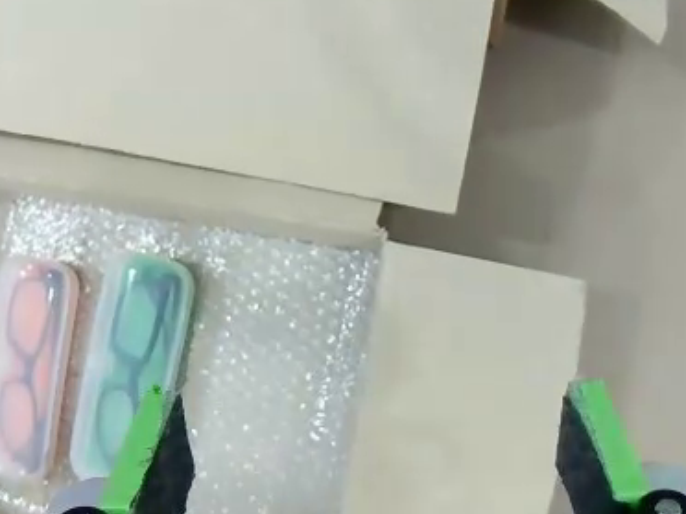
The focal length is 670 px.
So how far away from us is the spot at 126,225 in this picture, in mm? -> Approximately 457 mm.
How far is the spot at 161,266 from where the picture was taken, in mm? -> Depth: 432 mm.
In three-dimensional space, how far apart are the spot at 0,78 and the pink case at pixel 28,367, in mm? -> 214 mm
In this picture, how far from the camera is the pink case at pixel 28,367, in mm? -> Its depth is about 463 mm.
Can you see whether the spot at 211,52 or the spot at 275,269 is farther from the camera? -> Probably the spot at 275,269.
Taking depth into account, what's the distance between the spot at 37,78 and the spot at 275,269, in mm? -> Roughly 200 mm in a straight line.
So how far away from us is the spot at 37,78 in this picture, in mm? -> About 388 mm from the camera.
